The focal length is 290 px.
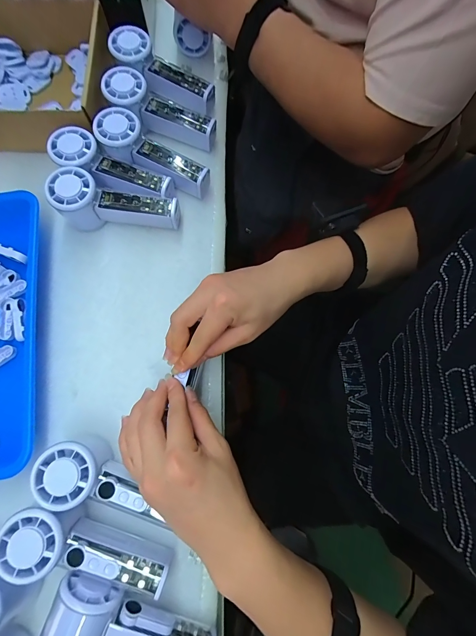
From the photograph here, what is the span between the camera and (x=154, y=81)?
42.7 cm

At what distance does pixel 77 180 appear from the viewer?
353 millimetres

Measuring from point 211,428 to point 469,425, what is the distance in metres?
0.206

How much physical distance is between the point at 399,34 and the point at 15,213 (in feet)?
1.516

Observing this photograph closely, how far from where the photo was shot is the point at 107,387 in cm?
35.0

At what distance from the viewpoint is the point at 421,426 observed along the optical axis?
0.875ft

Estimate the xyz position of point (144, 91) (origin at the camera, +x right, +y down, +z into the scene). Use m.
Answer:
(-0.125, -0.302, 0.390)

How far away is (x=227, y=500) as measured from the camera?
0.778 ft

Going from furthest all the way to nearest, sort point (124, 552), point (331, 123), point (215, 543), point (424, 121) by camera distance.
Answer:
1. point (331, 123)
2. point (424, 121)
3. point (124, 552)
4. point (215, 543)

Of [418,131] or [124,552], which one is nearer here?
[124,552]

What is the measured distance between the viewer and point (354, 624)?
0.785ft

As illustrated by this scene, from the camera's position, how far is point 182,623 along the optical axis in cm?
28.5

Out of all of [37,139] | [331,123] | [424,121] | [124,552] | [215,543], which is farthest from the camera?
[37,139]

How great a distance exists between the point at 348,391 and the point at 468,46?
366 millimetres

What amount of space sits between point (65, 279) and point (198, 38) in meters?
0.429

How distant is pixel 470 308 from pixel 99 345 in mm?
381

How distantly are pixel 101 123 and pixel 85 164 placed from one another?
0.057 m

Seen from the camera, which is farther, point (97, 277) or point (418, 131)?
point (97, 277)

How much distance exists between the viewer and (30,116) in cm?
36.4

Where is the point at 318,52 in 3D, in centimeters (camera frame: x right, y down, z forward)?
(9.0, -29.4, 32.5)

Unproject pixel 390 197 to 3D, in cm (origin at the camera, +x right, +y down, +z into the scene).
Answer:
(37.9, -29.8, 72.5)

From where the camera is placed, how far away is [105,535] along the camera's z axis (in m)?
0.288

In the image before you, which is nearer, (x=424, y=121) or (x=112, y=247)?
(x=424, y=121)
